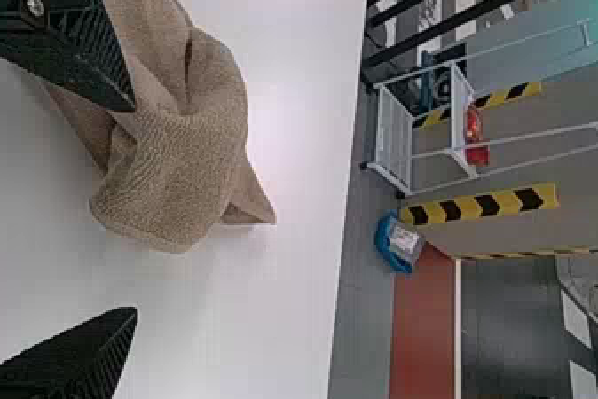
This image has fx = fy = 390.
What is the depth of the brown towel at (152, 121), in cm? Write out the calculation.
Actual size ≈ 12.5 cm
Endpoints: (84, 143), (245, 92)
Size in the image = √((245 - 84)² + (143 - 92)²) = 169 px
Depth = focal length × actual size / size in the image = 390 × 12.5 / 169 = 28.8 cm
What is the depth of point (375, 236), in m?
2.09
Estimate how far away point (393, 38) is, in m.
2.64
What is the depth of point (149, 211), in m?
0.26
